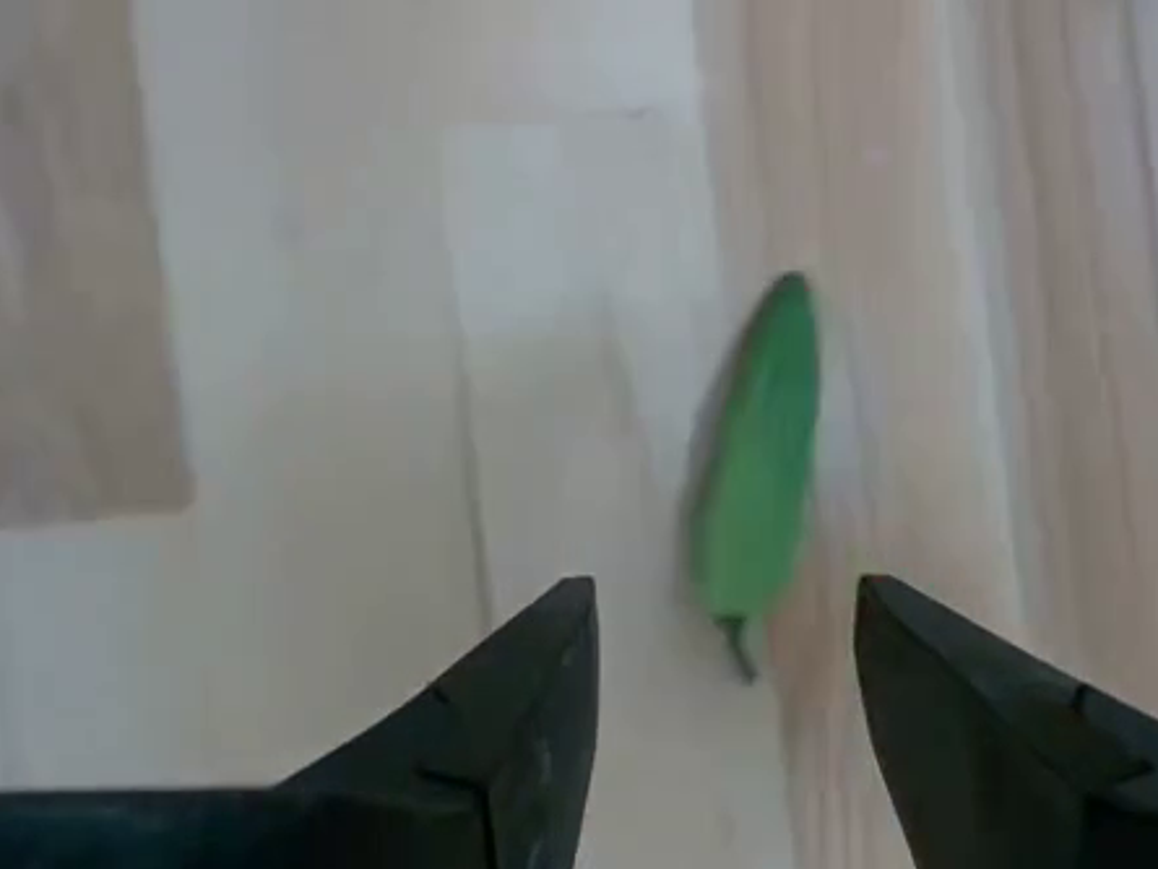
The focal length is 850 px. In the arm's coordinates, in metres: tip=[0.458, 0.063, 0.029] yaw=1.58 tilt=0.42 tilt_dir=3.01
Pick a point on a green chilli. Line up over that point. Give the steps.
Green chilli: at (755, 469)
Spot straight below the gripper: (709, 602)
Error right in the picture ≈ 0.007 m
Error up in the picture ≈ 0.020 m
Picture right, in the arm's axes = (cos(yaw), sin(yaw)) = (cos(1.58), sin(1.58)) = (-0.009, 1.000)
Picture up, in the arm's axes = (-sin(yaw), cos(yaw)) = (-1.000, -0.009)
Move = error right × picture right + error up × picture up = 0.007 × (-0.009, 1.000) + 0.020 × (-1.000, -0.009) = (-0.020, 0.007) m
Target = tip + move = (0.458, 0.063) + (-0.020, 0.007) = (0.438, 0.070) m
Distance to move = √((-0.020)² + 0.007²) = 0.021 m
Lined up to begin with (within 0.02 m)? 0.021 ≥ 0.02, so no
